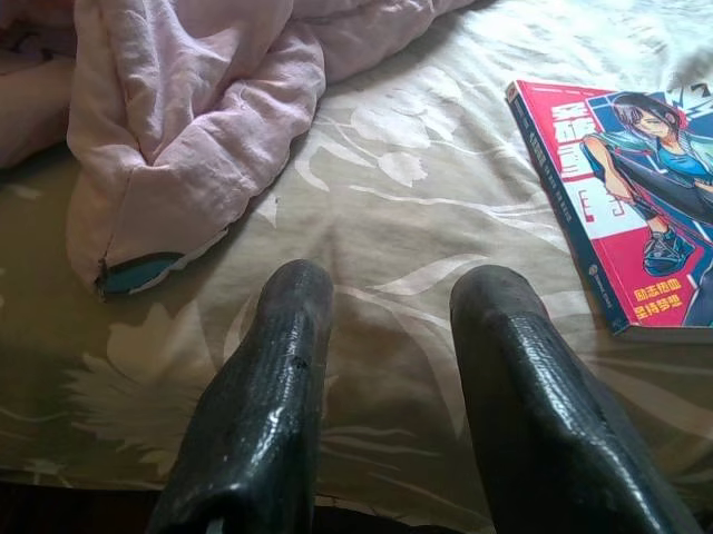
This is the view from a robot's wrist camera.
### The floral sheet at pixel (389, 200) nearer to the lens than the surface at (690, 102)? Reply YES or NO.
YES.

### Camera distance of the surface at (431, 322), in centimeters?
21.3 centimeters.

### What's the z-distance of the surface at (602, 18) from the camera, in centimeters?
43.8 centimeters.

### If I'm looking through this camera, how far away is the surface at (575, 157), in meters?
0.268 meters.

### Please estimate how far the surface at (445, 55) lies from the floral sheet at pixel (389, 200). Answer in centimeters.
17.9 centimeters.

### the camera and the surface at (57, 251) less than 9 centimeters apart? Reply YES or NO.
NO.

